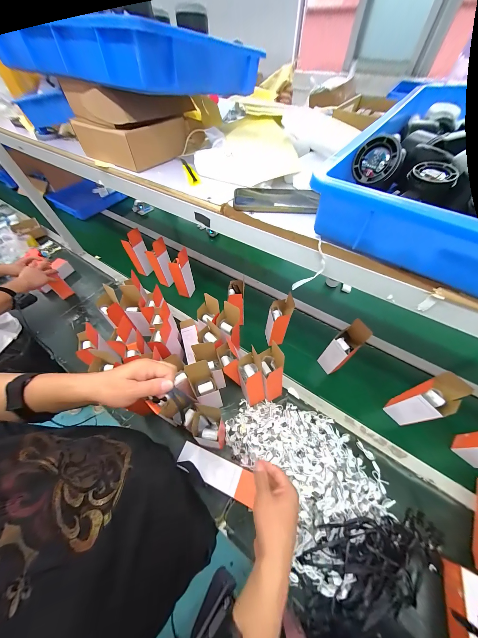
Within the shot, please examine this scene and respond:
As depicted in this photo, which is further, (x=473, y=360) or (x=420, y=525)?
(x=473, y=360)

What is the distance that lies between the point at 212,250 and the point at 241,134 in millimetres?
1026

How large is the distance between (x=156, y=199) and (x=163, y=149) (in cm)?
11.6

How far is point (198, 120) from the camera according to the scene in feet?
1.819

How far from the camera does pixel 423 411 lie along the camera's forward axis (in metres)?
0.544

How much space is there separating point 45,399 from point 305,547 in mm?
626

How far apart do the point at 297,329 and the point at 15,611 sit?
2.768 ft

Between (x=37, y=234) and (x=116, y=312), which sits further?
(x=37, y=234)

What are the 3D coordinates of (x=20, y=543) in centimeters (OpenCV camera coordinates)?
(-17.9, 18.3, 16.9)

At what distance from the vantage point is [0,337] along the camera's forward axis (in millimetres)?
726

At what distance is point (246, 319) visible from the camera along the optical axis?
3.065 ft

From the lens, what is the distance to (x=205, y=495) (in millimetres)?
567

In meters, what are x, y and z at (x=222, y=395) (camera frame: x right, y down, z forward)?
(-0.058, 0.265, 0.715)

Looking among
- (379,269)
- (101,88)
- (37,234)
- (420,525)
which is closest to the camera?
(379,269)

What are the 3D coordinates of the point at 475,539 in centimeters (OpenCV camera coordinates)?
(57.2, 53.0, 49.8)

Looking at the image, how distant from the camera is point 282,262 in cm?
136.9

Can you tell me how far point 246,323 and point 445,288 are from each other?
72.2 cm

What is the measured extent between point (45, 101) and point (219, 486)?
1007 mm

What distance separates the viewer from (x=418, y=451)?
2.234 feet

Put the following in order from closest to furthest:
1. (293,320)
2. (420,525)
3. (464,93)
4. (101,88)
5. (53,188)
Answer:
(101,88) < (464,93) < (420,525) < (293,320) < (53,188)

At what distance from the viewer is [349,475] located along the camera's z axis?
55.1 centimetres

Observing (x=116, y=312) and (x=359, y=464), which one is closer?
(x=359, y=464)

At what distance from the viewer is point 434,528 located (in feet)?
1.705
